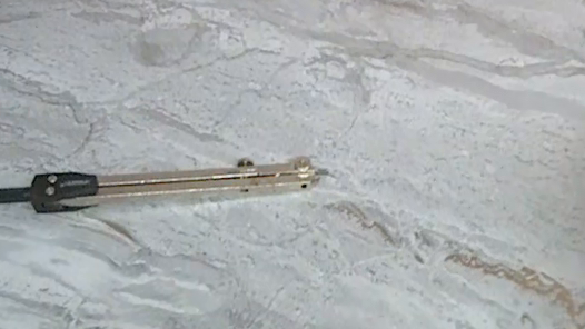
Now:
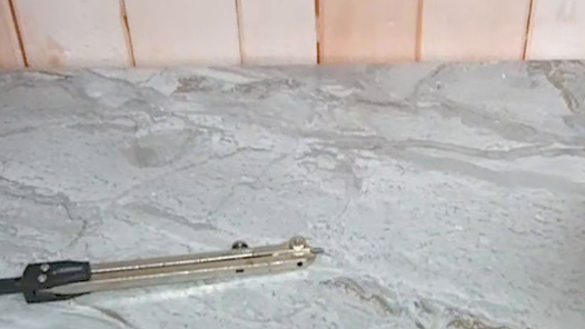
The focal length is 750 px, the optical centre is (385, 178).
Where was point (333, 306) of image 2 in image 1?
[334, 232]
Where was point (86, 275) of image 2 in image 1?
[93, 188]
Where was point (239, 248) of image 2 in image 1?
[244, 165]
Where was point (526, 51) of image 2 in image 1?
out of view
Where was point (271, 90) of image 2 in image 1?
out of view
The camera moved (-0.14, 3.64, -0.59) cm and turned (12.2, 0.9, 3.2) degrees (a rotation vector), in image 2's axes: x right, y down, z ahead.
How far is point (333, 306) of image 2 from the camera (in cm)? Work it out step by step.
In image 1: (334, 232)
Lens distortion: small, but non-square pixels can throw off triangulation
Depth by eye ~ 29.0 cm
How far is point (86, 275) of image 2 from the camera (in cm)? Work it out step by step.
In image 1: (93, 188)
Lens distortion: small, but non-square pixels can throw off triangulation
Depth by eye ~ 28.9 cm
